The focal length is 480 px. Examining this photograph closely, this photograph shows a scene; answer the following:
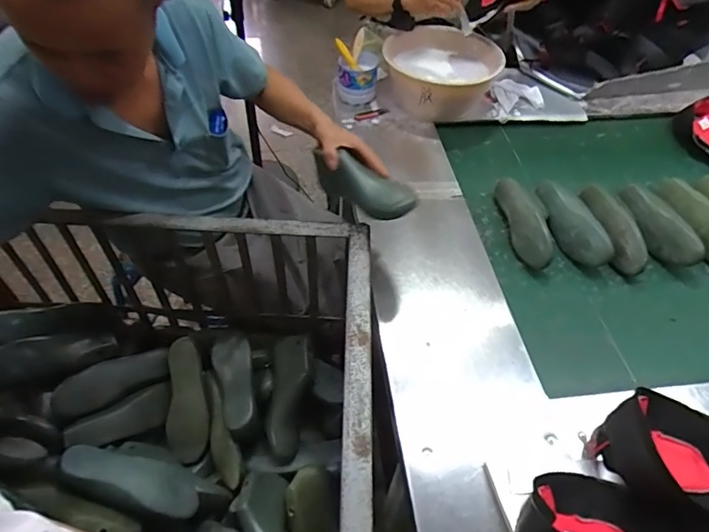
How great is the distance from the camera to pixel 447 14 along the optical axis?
1.175 metres

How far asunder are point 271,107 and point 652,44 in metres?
1.115

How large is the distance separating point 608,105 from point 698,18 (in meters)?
0.375

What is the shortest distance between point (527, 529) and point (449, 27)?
1149 millimetres

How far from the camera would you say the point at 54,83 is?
0.676m

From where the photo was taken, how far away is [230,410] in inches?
37.29

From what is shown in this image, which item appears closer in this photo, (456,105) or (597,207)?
(597,207)

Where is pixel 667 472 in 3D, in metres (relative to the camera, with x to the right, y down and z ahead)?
(0.417, 0.274, 0.645)

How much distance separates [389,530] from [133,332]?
0.670 m

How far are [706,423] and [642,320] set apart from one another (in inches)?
9.60

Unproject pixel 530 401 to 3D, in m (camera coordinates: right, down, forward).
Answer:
(0.283, 0.218, 0.780)

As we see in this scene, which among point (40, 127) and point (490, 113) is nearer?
point (40, 127)

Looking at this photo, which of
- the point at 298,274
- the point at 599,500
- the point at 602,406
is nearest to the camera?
the point at 599,500

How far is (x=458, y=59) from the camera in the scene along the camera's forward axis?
1.283 metres

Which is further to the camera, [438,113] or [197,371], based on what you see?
[438,113]

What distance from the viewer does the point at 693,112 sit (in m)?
1.273

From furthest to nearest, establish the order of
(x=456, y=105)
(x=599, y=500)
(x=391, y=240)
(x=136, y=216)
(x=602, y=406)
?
(x=456, y=105) → (x=391, y=240) → (x=136, y=216) → (x=602, y=406) → (x=599, y=500)

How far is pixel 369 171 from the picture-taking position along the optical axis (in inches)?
32.98

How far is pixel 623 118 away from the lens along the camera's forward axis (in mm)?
1351

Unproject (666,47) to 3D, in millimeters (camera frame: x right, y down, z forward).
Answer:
(904, -634, 1406)

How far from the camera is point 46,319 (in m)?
1.020

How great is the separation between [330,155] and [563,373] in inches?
22.94

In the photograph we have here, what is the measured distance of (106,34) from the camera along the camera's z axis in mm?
553
